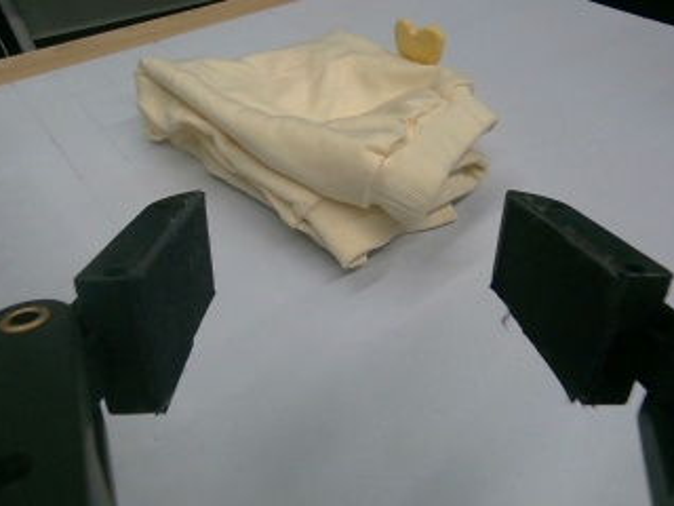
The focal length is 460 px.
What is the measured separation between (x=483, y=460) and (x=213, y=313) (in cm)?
12.7

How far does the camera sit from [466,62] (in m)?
0.386

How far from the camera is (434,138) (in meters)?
0.228

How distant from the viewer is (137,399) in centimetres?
7.9

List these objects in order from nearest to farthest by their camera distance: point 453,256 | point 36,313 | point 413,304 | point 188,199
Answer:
point 36,313
point 188,199
point 413,304
point 453,256

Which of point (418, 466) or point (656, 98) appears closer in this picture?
point (418, 466)

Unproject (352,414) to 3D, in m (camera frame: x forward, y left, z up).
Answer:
(0.178, -0.006, -0.063)

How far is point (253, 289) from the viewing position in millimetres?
218

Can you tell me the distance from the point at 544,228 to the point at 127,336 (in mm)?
80

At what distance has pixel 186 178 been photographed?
27.6 centimetres

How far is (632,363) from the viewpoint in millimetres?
79

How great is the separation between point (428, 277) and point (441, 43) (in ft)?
0.508

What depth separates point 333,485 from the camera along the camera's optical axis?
0.161 meters

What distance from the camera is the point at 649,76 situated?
1.235 feet

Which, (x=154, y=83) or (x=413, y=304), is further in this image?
(x=154, y=83)

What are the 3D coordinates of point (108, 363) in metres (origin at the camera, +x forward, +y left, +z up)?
(0.077, 0.039, -0.019)

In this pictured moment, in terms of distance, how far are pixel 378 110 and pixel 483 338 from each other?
0.426 feet

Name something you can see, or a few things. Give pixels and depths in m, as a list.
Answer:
- garment (327, 131): 0.214 m
